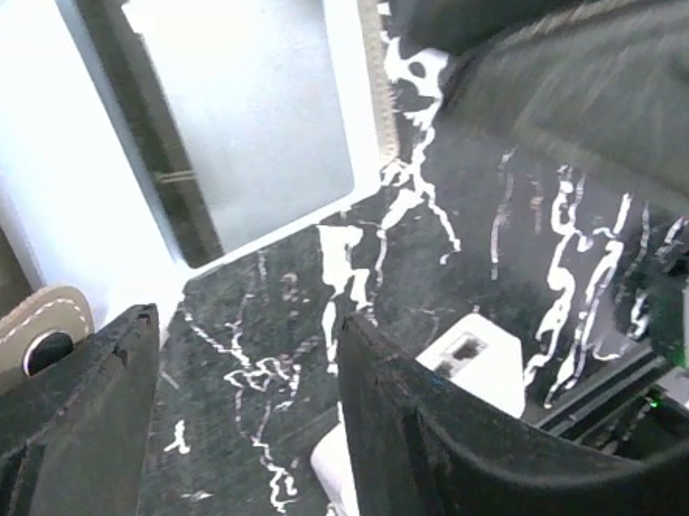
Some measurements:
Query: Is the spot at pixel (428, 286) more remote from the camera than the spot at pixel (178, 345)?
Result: Yes.
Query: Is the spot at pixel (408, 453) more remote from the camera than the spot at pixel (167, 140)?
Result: No.
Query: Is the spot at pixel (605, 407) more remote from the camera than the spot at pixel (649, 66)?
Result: Yes.
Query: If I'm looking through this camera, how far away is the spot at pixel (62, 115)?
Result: About 131 mm.
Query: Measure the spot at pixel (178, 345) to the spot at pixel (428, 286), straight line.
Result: About 116 mm.
